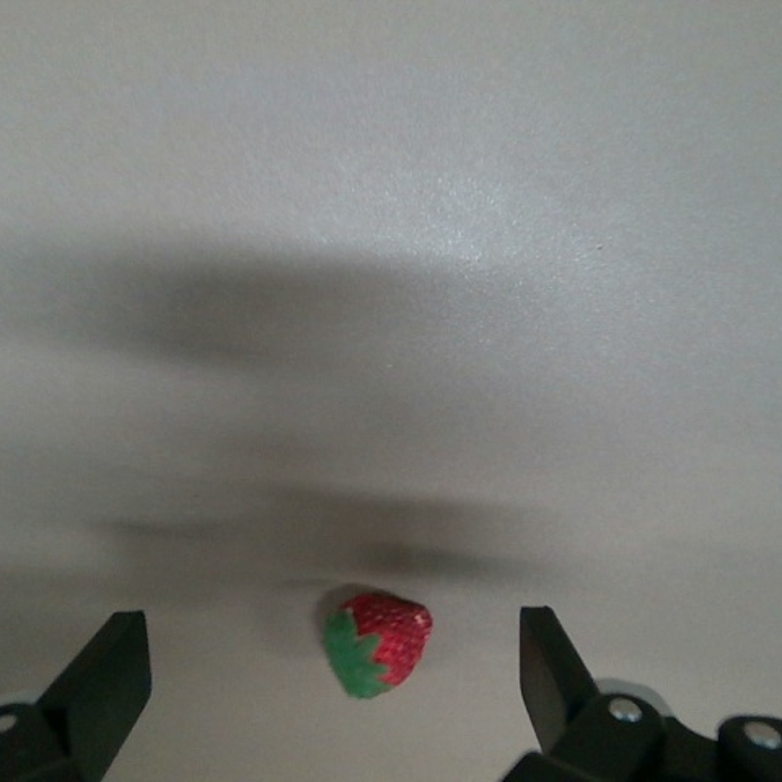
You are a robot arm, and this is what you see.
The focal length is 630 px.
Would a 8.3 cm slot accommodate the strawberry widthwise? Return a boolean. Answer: True
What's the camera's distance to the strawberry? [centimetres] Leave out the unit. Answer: 20.0
